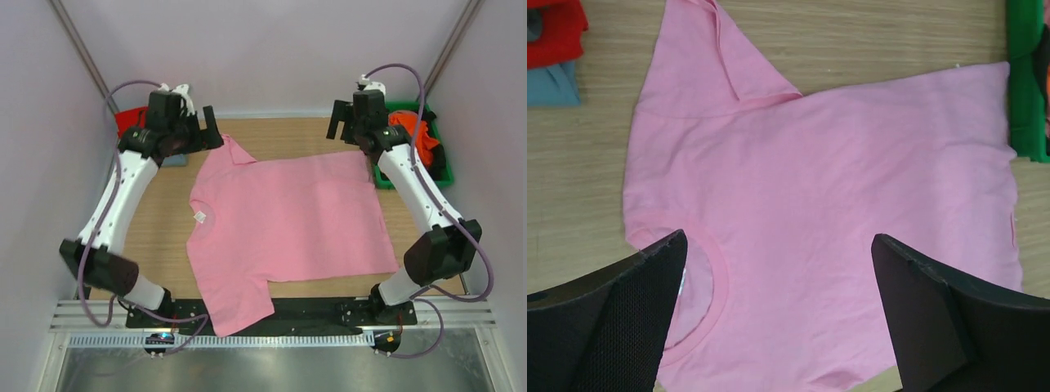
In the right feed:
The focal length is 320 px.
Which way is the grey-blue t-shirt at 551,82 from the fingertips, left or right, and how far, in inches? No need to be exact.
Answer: 9 inches left
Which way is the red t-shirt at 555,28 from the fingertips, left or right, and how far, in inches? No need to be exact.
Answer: 8 inches left
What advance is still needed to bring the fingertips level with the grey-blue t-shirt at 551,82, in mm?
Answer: around 216 millimetres
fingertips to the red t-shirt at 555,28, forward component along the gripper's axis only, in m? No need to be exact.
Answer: around 0.23 metres
